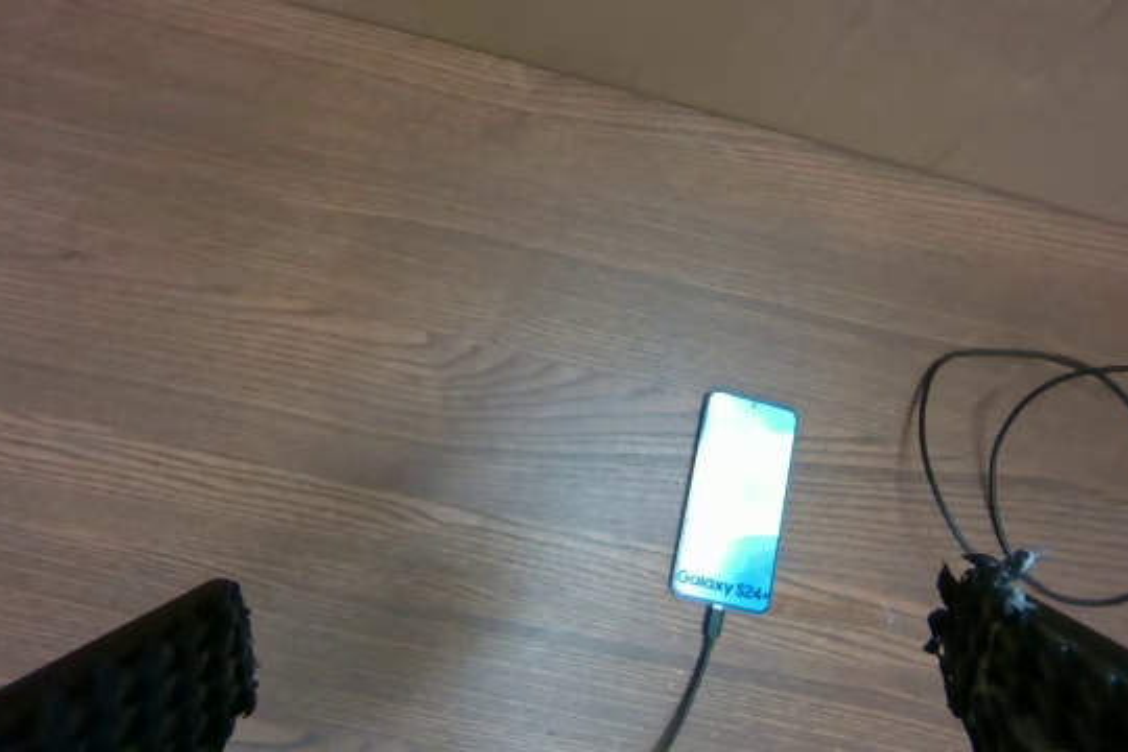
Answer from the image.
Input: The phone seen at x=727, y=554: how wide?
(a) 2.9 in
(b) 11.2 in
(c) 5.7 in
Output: (a) 2.9 in
